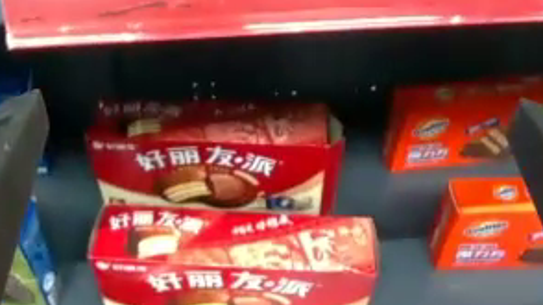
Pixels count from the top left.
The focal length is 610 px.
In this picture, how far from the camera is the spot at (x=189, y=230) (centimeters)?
50.3

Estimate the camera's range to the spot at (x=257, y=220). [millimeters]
508

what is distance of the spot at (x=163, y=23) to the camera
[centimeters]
27.2

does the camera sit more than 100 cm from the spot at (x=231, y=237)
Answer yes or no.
no

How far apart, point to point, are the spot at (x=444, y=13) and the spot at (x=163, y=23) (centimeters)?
13.0

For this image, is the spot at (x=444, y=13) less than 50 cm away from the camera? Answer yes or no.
yes

